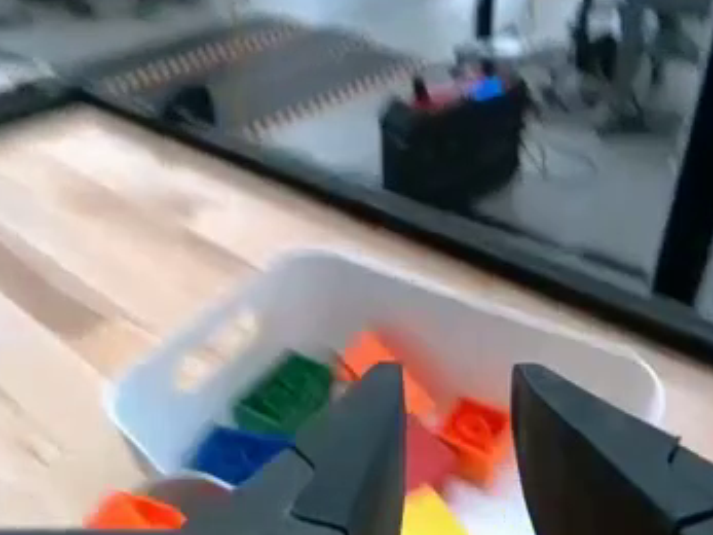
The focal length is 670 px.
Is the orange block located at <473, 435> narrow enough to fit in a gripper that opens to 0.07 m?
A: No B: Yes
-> B
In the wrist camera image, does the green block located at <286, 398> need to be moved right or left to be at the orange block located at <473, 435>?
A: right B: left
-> A
